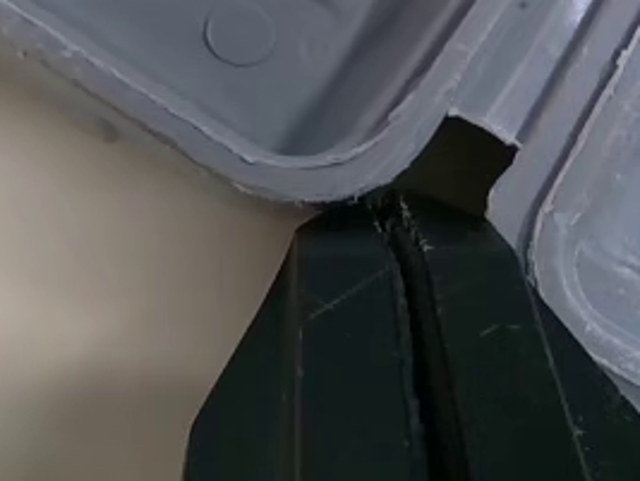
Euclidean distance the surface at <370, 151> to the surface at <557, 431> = 3.1 cm
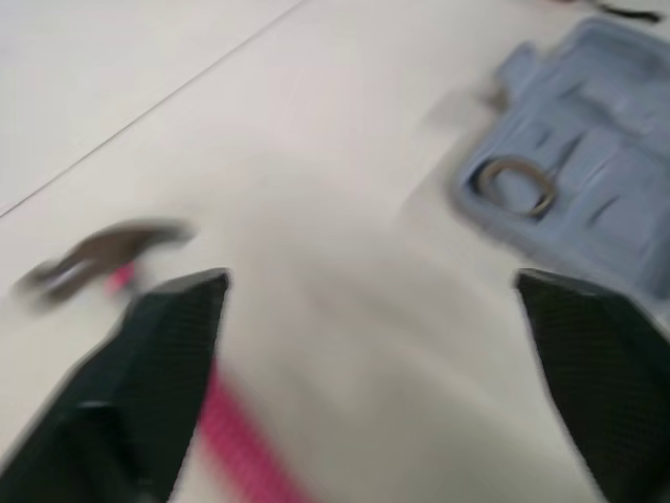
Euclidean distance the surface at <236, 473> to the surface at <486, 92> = 25.7 cm
